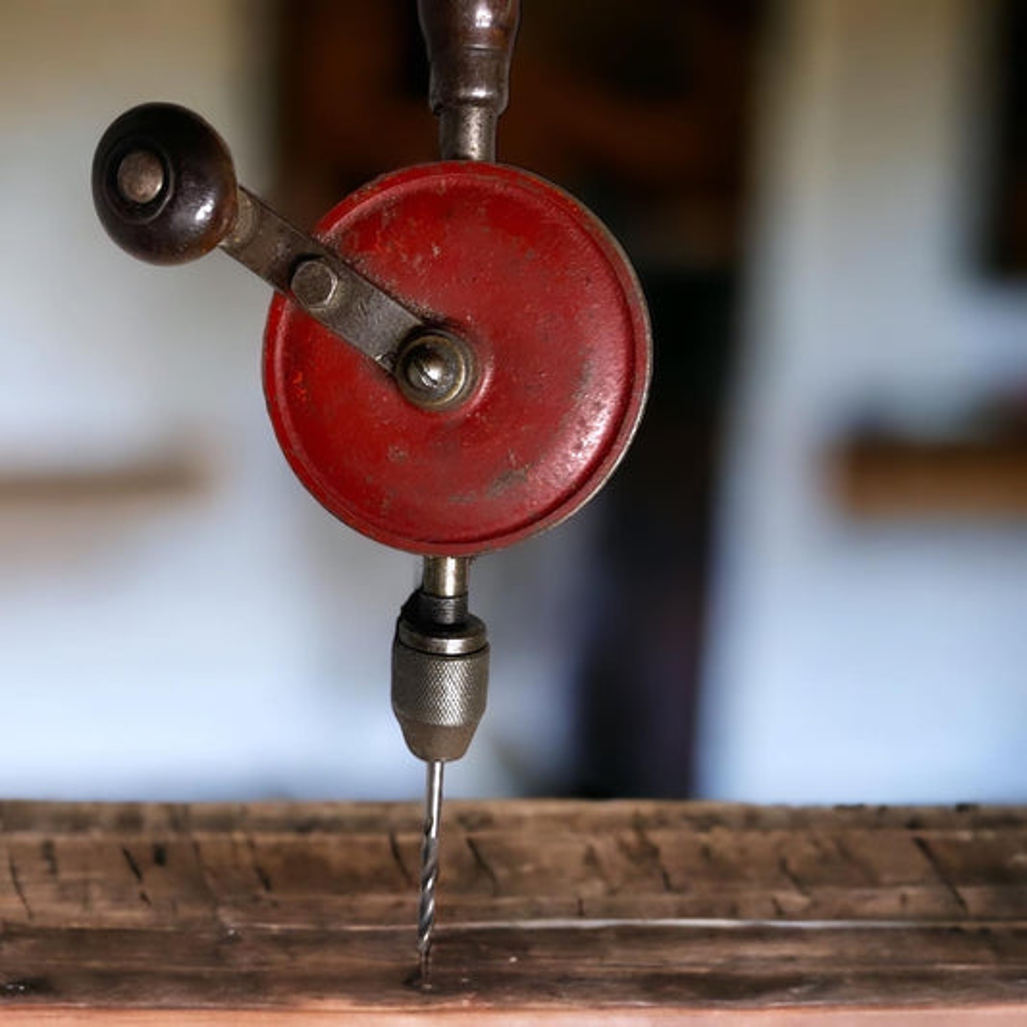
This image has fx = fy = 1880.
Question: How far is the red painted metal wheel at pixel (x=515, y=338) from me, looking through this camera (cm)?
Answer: It's 56.2 cm away.

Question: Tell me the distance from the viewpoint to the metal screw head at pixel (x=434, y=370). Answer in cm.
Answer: About 54.3 cm.

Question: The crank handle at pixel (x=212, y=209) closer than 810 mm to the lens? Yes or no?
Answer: Yes

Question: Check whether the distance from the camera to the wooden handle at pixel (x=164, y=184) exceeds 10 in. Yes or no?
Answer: Yes

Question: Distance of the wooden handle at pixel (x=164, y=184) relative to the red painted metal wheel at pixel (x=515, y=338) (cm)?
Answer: Estimated: 11.7 cm.

